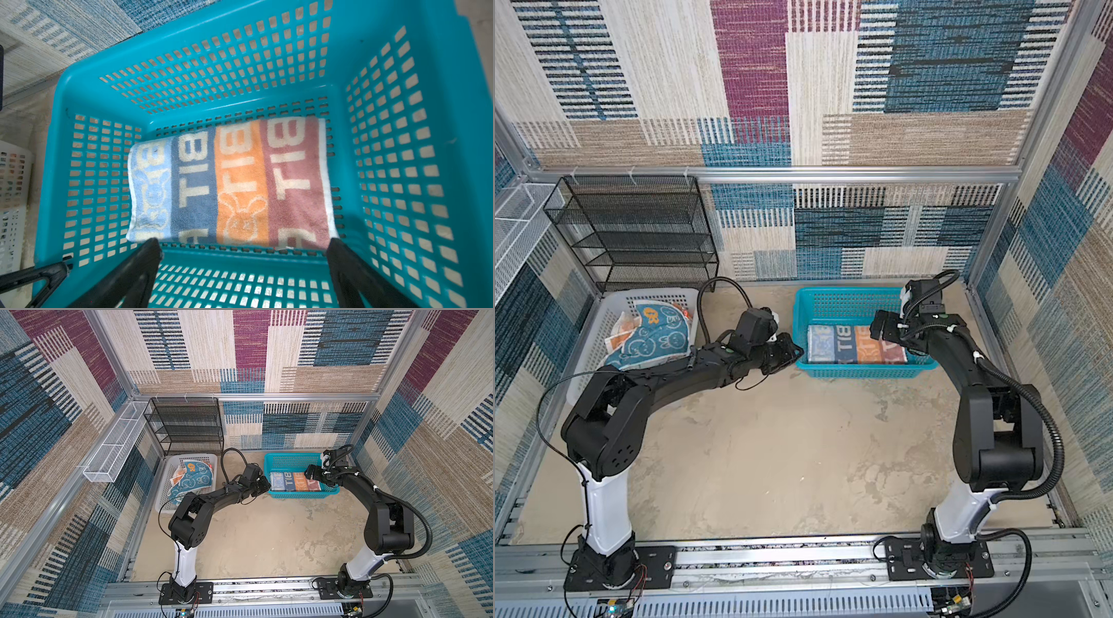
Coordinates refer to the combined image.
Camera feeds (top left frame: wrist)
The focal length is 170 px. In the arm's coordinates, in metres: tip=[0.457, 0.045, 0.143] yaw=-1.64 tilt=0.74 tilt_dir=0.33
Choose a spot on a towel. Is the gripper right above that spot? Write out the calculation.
Towel: pixel (229, 180)
Where the gripper would land: (274, 219)
Offset right in the picture ~ -0.054 m
Offset up in the picture ~ 0.040 m
Picture right, in the arm's axes = (cos(yaw), sin(yaw)) = (cos(-1.64), sin(-1.64)) = (-0.069, -0.998)
Picture up, in the arm's axes = (-sin(yaw), cos(yaw)) = (0.998, -0.069)
Move = offset right * picture right + offset up * picture up = -0.054 * (-0.069, -0.998) + 0.040 * (0.998, -0.069) = (0.044, 0.051) m
Target = tip + move = (0.457, 0.045) + (0.044, 0.051) = (0.501, 0.096) m
Length of the move = sqrt(0.044**2 + 0.051**2) = 0.067 m
Lined up (within 0.02 m)? 0.067 >= 0.02, so no
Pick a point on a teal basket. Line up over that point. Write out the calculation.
Teal basket: pixel (186, 61)
Where the gripper would land: (274, 219)
Offset right in the picture ~ -0.076 m
Offset up in the picture ~ 0.157 m
Picture right, in the arm's axes = (cos(yaw), sin(yaw)) = (cos(-1.64), sin(-1.64)) = (-0.069, -0.998)
Picture up, in the arm's axes = (-sin(yaw), cos(yaw)) = (0.998, -0.069)
Move = offset right * picture right + offset up * picture up = -0.076 * (-0.069, -0.998) + 0.157 * (0.998, -0.069) = (0.162, 0.065) m
Target = tip + move = (0.457, 0.045) + (0.162, 0.065) = (0.619, 0.110) m
Length of the move = sqrt(0.162**2 + 0.065**2) = 0.175 m
Lined up to begin with (within 0.02 m)? 0.175 >= 0.02, so no
